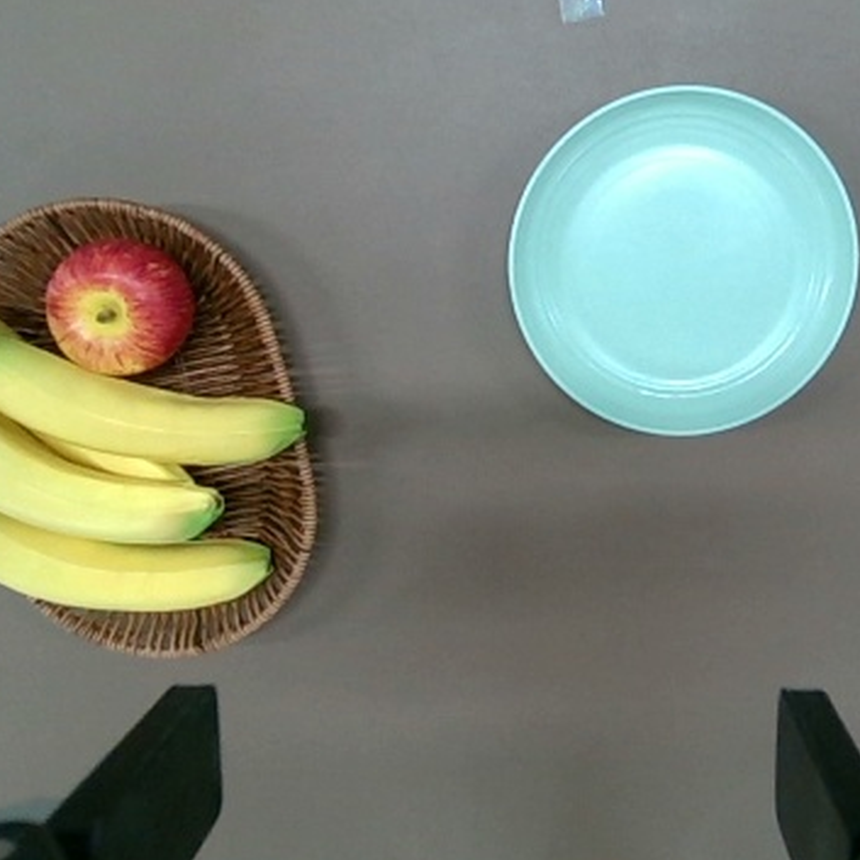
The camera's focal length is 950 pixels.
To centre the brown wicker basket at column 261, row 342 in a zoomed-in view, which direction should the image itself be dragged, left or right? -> right
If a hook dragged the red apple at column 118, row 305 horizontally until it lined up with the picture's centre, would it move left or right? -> right
